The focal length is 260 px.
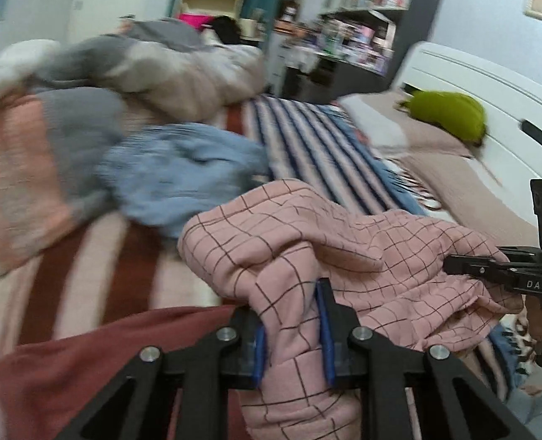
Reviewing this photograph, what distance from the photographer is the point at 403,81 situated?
127.3 cm

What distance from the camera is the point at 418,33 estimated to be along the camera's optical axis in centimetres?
112.3

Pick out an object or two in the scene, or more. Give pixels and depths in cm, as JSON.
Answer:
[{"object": "light blue garment", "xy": [179, 176], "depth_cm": 37.4}, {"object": "striped blanket", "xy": [316, 142], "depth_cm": 81.8}, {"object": "pink checked pants", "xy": [337, 246], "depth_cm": 14.9}]

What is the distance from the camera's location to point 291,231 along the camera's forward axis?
0.117 m

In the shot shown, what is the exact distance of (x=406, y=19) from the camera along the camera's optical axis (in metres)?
1.064

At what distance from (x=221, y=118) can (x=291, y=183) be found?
2.426ft

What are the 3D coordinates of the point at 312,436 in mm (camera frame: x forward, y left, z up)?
(76, -14, -89)

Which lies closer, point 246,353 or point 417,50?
point 246,353

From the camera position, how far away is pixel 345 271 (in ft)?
0.541

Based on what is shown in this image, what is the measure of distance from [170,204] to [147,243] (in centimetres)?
7.2

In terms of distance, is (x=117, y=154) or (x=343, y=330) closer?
(x=343, y=330)

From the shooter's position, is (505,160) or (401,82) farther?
(401,82)

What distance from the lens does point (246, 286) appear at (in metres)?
0.095

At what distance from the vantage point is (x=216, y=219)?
0.417 ft

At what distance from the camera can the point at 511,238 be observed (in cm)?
45.6

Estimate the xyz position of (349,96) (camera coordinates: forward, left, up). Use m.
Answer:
(1.260, -0.425, 0.691)

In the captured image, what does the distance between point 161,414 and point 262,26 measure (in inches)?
114.91

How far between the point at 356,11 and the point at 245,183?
86.81 inches
